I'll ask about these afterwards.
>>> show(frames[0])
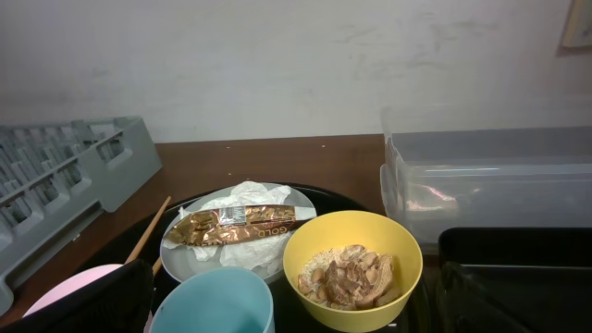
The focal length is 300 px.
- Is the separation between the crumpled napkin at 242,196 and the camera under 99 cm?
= Yes.
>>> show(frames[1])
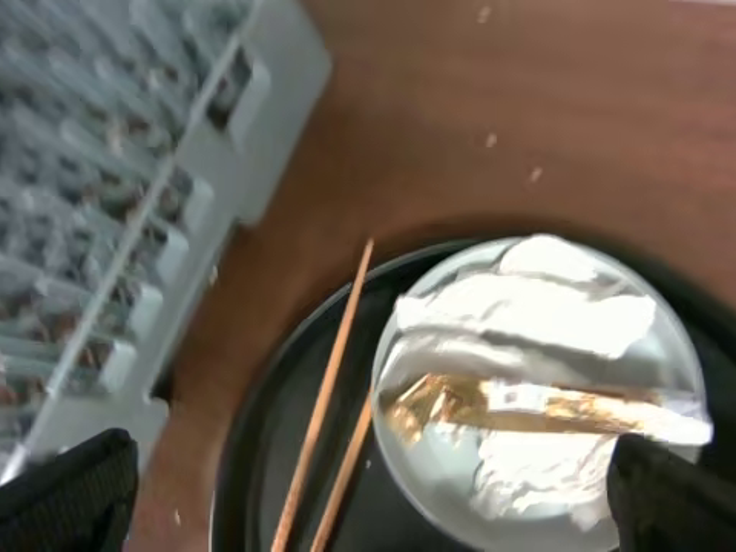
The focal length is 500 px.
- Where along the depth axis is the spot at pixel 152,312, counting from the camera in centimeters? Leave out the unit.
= 33.4
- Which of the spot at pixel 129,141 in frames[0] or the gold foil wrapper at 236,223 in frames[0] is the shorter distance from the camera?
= gold foil wrapper at 236,223 in frames[0]
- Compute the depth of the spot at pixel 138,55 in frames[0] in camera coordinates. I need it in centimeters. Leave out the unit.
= 60.9
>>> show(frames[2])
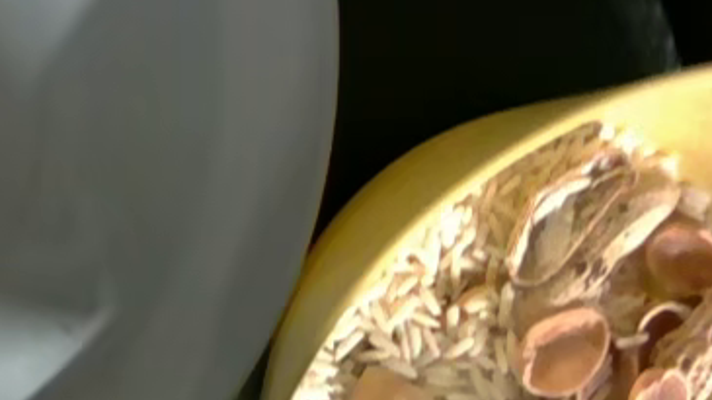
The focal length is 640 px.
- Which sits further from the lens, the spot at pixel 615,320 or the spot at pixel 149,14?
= spot at pixel 615,320
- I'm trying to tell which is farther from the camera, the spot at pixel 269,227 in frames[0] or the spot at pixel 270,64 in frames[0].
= spot at pixel 270,64 in frames[0]
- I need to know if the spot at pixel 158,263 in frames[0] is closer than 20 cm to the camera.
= No.
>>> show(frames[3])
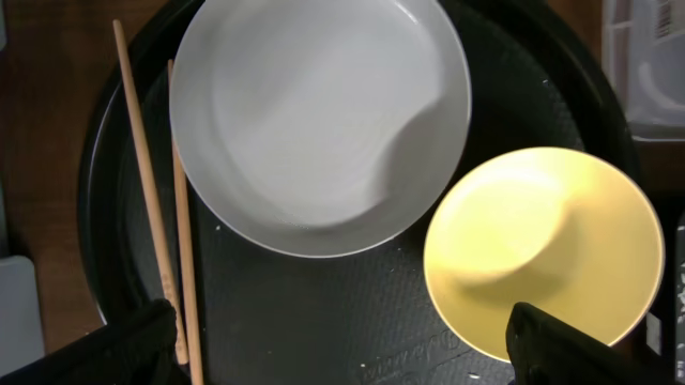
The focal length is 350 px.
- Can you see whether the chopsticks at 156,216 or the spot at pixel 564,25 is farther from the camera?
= chopsticks at 156,216
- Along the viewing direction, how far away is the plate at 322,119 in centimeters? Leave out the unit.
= 23.2
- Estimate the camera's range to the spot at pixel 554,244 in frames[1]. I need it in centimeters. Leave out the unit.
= 31.3
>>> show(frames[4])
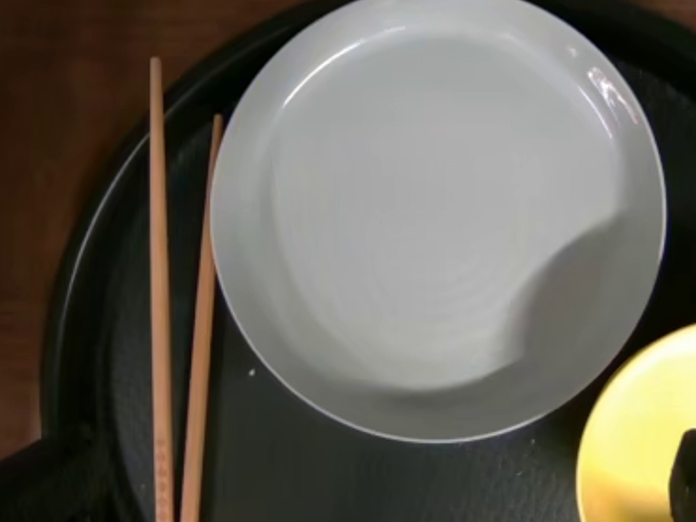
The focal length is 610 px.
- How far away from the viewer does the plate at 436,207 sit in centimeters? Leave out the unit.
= 26.5
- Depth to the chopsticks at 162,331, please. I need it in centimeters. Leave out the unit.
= 27.9
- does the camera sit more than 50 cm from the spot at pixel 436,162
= No.
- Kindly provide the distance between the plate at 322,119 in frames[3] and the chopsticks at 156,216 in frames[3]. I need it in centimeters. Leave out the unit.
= 13.2
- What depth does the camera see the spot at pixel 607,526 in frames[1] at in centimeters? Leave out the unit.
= 26.9
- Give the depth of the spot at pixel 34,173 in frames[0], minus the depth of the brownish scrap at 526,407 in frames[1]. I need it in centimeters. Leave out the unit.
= 30.4
